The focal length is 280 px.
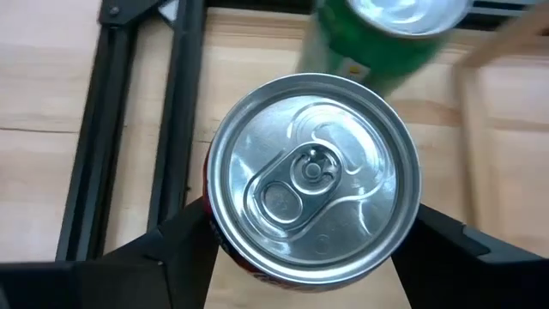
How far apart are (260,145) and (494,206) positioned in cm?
22.3

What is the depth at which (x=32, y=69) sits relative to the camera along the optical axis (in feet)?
0.655

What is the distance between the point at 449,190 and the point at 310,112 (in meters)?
0.184

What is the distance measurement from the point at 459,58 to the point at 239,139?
245 millimetres

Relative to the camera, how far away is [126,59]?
0.676 feet

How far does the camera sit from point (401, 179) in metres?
0.081

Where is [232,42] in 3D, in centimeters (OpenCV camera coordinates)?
(-3.6, -9.3, 22.6)

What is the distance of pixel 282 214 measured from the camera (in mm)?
78

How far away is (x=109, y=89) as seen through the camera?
19.6cm

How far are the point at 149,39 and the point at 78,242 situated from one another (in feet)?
0.516

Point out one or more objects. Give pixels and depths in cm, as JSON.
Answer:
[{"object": "can", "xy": [313, 175], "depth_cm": 8.1}]

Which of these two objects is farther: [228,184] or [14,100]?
[14,100]

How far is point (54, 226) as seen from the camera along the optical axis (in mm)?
182

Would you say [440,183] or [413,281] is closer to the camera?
[413,281]

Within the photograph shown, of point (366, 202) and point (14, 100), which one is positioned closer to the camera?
point (366, 202)

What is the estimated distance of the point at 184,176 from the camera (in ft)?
0.619

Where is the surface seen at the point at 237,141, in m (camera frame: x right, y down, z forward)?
(-0.012, -0.005, 0.084)

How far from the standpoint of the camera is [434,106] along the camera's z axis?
0.752 feet
